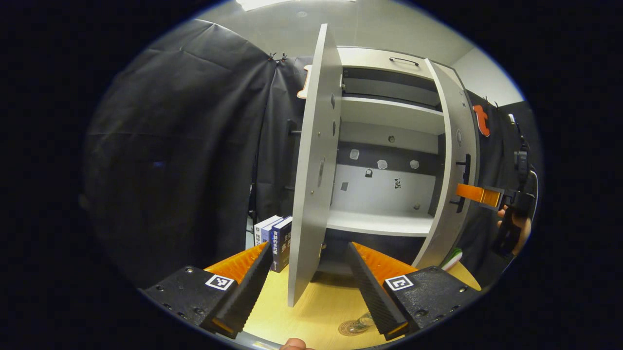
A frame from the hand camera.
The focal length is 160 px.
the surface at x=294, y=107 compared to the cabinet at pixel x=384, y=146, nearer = The cabinet at pixel x=384, y=146
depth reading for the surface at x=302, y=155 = 7.3 inches
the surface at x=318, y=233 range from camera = 12.8 inches
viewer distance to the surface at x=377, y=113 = 19.0 inches
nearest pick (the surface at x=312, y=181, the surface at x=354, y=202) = The surface at x=312, y=181
